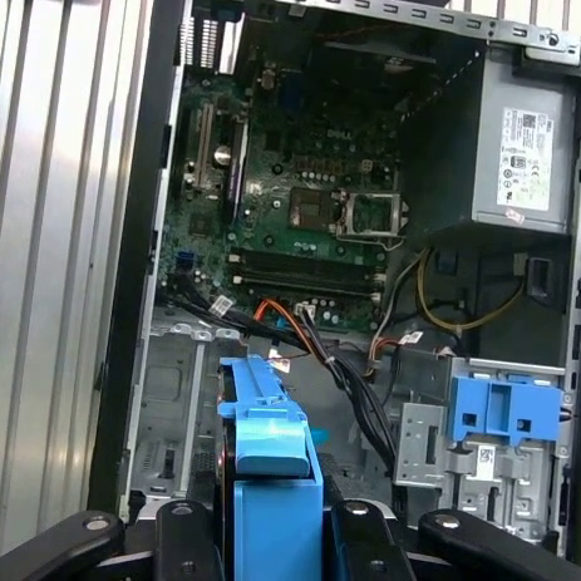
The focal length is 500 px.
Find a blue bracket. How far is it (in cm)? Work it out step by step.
Position in the image: (513, 408)
Edge pixels: (503, 437), (507, 377)
Size in pixels = √((507 - 503)² + (437 - 377)²) = 60 px
Actual size ≈ 4.3 cm
Distance = focal length × actual size / size in pixels = 500 × 4.3 / 60 = 35.8 cm
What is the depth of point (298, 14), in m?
0.375
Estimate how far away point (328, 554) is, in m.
0.117
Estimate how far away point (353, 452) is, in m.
0.509
